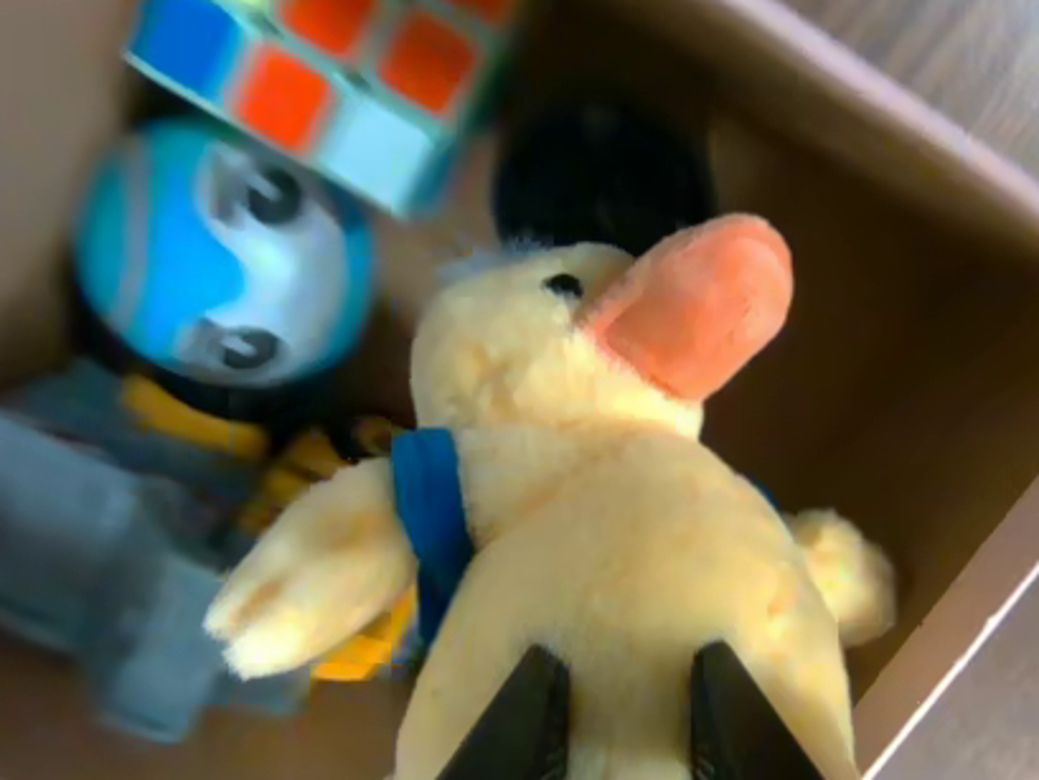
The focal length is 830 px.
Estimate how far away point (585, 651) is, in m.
0.085
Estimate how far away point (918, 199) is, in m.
0.191
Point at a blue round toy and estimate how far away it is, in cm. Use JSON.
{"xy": [224, 262], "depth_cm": 16.0}
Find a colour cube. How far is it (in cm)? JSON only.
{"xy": [326, 34], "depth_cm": 14.7}
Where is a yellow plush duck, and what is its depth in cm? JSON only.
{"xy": [643, 562], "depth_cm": 9.0}
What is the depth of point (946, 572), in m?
0.144
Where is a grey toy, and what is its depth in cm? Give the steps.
Position in the image: (85, 544)
Endpoints: (63, 651), (198, 448)
Size in the image = √((198 − 63)² + (651 − 448)²) = 244 px
Physical size ≈ 5.1 cm
Distance from the camera = focal length × physical size ÷ size in the image = 830 × 5.1 ÷ 244 = 17.3 cm
